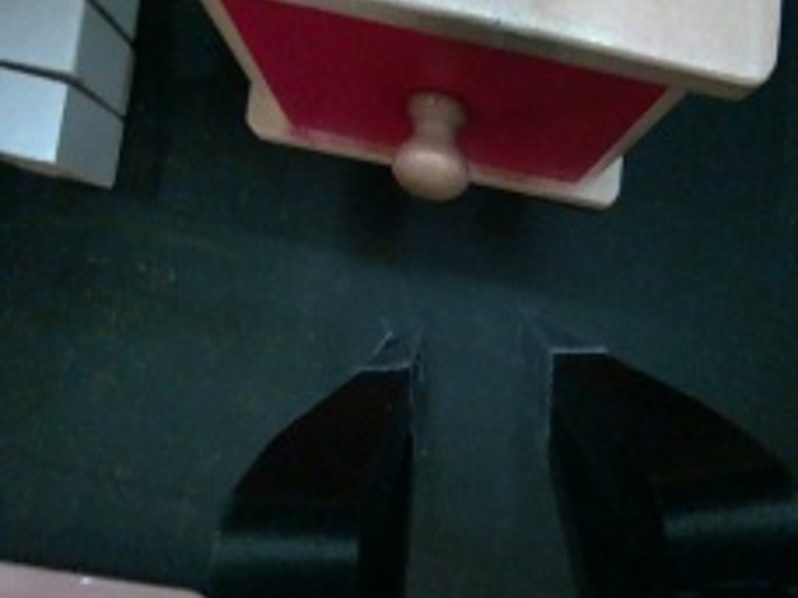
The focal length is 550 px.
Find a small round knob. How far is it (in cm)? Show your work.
Location: (432, 166)
Endpoints: (400, 148), (456, 148)
Size in pixels = 456 − 400 = 56 px
Real size ≈ 1.7 cm
Distance = focal length × real size ÷ size in pixels = 550 × 1.7 ÷ 56 = 16.7 cm
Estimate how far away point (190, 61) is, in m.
0.223
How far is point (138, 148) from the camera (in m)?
0.219
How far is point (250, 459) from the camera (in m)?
0.212
